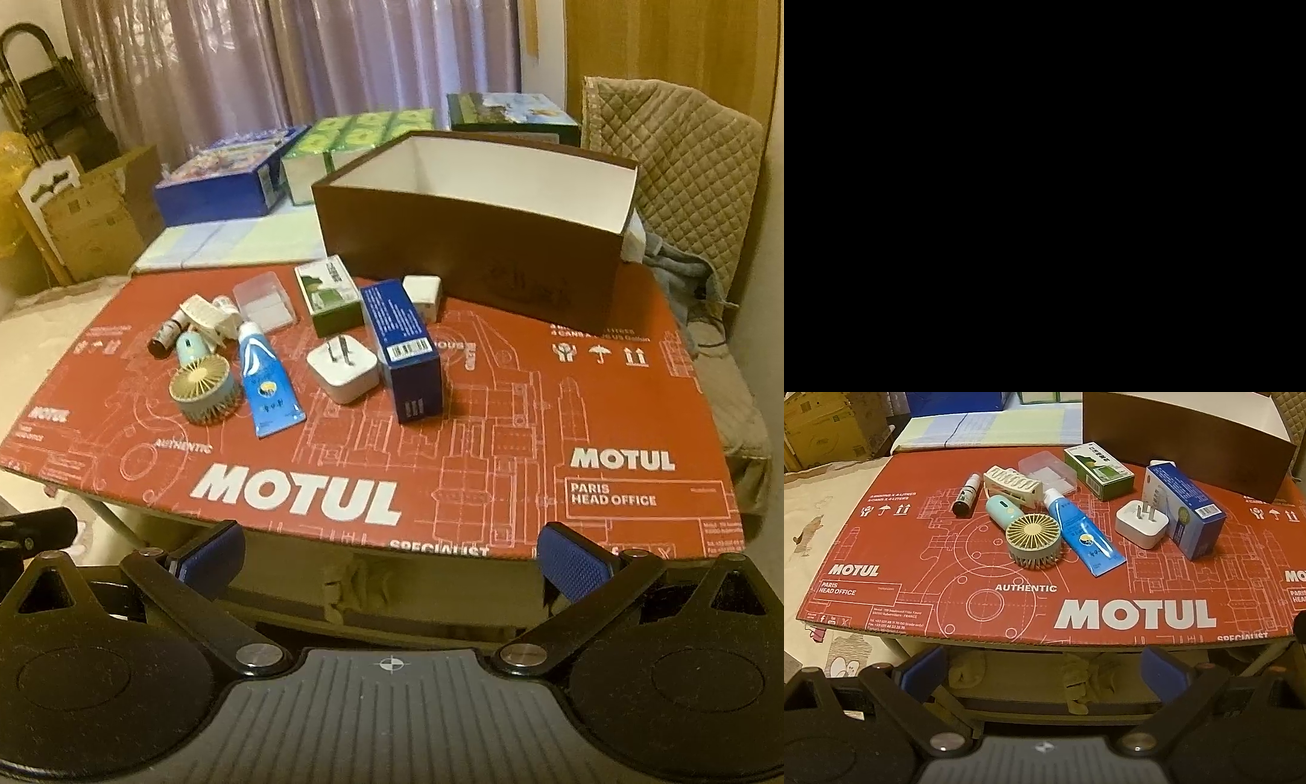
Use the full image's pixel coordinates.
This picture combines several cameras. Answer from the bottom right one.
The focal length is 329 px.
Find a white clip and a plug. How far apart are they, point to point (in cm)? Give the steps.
White clip: at (1013, 485), depth ~ 41.7 cm
Plug: at (1141, 522), depth ~ 38.1 cm
Difference in the image plane ~ 16.7 cm
Depth difference = 41.7 - 38.1 = 3.6 cm
Total distance = sqrt(difference in the image plane**2 + depth difference**2) = sqrt(16.7**2 + 3.6**2) = 17.1 cm
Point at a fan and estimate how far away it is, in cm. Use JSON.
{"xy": [1035, 540], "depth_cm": 36.2}
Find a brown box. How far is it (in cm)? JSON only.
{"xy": [1185, 434], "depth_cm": 42.6}
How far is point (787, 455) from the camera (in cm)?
108.9
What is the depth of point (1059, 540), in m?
0.373
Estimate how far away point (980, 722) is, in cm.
78.9
